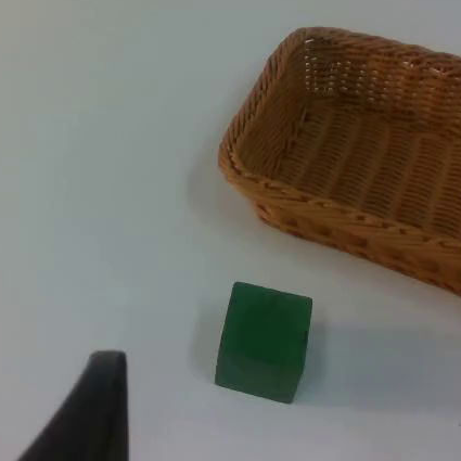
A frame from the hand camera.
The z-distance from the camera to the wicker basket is fifty-three centimetres.
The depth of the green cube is thirty-eight centimetres.
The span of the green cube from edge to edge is five centimetres.
